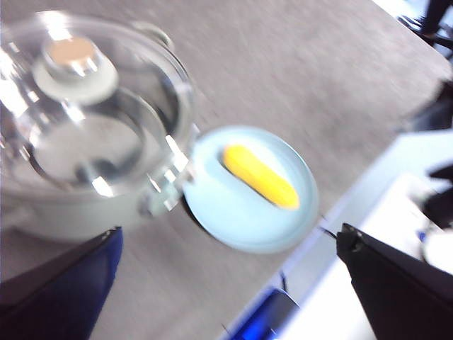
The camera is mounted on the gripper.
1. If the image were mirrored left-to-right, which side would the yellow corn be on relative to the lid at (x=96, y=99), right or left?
left
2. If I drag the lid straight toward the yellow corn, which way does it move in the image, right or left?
right
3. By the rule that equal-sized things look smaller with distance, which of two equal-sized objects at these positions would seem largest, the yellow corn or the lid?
the lid
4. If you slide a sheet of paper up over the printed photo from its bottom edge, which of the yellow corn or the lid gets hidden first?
the yellow corn
